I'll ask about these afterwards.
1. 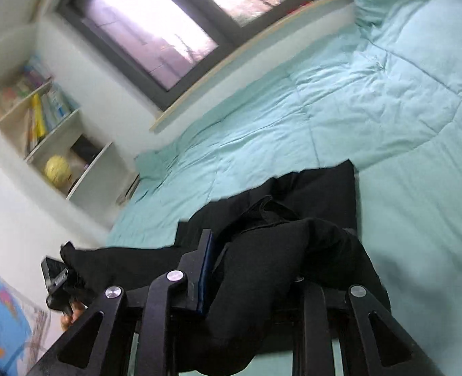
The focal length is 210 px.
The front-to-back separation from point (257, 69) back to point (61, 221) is 13.1 cm.
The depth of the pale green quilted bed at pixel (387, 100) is 36.8 cm.
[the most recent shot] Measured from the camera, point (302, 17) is 63.8 cm away.
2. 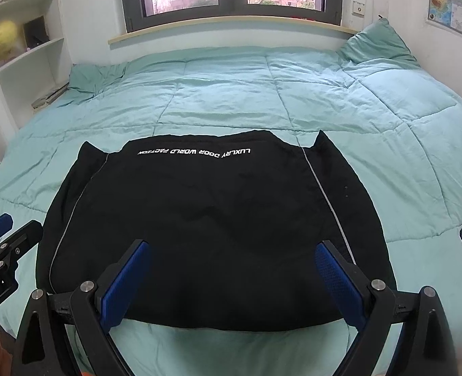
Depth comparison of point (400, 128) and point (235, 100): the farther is point (235, 100).
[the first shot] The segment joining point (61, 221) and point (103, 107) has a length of 80.9 cm.
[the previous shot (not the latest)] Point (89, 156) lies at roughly 127.0 cm from the camera.
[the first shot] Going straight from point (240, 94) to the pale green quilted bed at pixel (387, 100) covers 69.6 cm.
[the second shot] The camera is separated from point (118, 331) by 23.0 cm.
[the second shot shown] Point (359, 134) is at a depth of 53.3 cm.
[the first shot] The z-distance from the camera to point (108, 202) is 134.9 cm.
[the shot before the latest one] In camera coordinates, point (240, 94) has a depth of 93.0 cm.
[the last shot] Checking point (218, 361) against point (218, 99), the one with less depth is point (218, 361).
